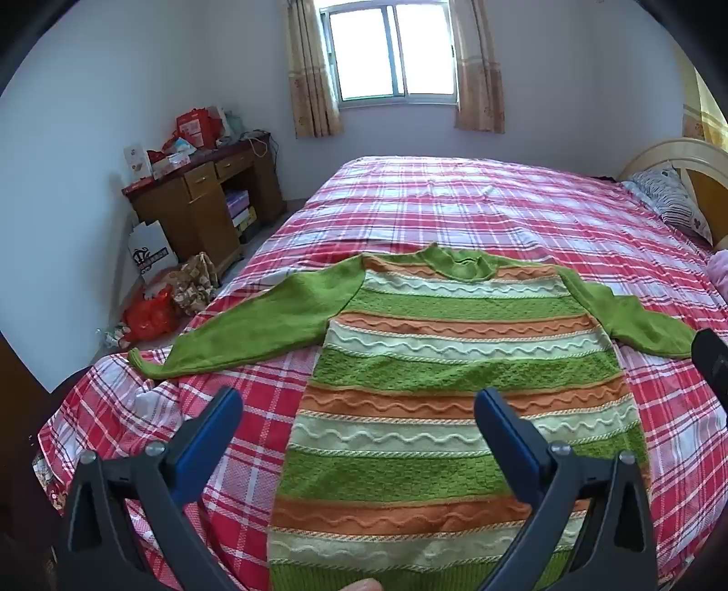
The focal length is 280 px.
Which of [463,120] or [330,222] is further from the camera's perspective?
[463,120]

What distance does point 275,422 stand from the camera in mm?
246

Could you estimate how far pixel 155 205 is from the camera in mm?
1207

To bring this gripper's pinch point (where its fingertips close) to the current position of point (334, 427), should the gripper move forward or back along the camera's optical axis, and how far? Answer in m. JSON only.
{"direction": "forward", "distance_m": 0.104}

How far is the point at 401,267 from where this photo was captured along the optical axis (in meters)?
0.413

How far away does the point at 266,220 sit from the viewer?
2.018m

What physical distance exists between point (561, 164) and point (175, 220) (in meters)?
2.718

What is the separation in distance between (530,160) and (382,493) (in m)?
2.318

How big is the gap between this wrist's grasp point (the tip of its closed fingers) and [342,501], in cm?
13.5

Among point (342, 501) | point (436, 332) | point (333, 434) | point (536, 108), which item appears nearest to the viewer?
point (342, 501)

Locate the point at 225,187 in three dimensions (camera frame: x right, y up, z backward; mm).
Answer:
(-933, 868, -1707)

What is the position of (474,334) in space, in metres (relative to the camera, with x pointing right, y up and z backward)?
(0.138, -0.031, -0.299)

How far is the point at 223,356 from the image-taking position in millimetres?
306

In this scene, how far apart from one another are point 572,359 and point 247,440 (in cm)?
36.1

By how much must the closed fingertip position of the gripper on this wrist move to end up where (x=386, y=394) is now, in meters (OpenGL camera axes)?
(0.030, -0.048, -0.121)

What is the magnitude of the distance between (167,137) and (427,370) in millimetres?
2234

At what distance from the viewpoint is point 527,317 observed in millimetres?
304

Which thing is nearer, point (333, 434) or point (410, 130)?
point (333, 434)

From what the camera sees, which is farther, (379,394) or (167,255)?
(167,255)

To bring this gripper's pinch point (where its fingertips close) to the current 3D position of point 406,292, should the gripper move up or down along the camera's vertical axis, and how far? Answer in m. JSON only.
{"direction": "up", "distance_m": 0.055}

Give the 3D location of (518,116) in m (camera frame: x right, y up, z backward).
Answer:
(1.208, 1.410, -1.413)

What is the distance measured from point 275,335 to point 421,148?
2.035 metres

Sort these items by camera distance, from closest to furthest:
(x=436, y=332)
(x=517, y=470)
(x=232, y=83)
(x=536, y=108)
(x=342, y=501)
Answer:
(x=517, y=470), (x=342, y=501), (x=436, y=332), (x=536, y=108), (x=232, y=83)

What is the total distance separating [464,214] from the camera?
22.59 inches

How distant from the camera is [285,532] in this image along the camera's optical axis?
0.167 meters

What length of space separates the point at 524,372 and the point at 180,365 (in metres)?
0.402

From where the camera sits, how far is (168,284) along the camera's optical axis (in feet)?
4.014
